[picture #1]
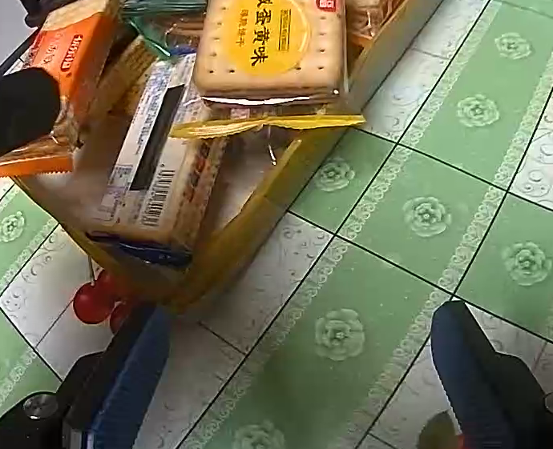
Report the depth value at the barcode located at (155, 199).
approximately 21.3 centimetres

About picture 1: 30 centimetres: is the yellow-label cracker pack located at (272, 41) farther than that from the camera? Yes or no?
no

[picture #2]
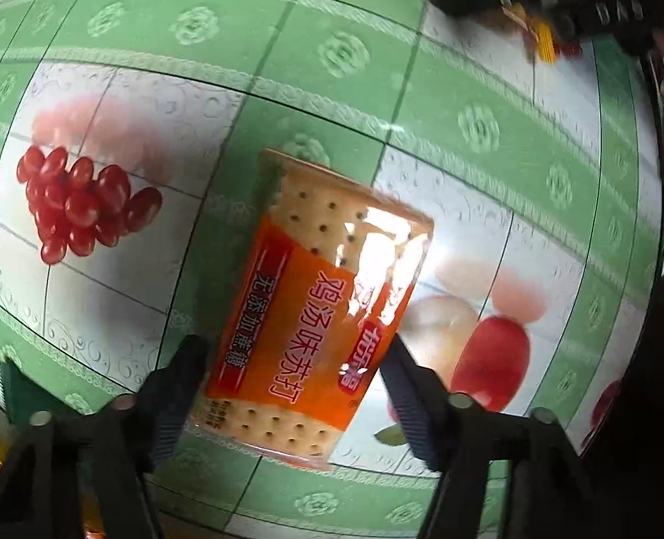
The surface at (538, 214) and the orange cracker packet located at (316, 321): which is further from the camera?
the surface at (538, 214)

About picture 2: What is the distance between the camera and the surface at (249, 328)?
approximately 10.1 centimetres

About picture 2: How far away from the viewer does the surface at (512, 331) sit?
approximately 13.6 centimetres

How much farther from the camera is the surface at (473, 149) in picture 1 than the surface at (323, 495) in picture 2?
8.0 centimetres

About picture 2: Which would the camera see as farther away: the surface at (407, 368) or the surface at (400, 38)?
the surface at (400, 38)

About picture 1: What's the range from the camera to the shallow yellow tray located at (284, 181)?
approximately 21.1 centimetres

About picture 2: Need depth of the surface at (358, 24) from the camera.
approximately 10.8 centimetres

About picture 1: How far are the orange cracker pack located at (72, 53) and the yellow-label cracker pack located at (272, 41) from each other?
approximately 10.6 centimetres

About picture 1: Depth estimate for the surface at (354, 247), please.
approximately 21.3 centimetres

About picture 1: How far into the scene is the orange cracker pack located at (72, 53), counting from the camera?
approximately 22.5 centimetres

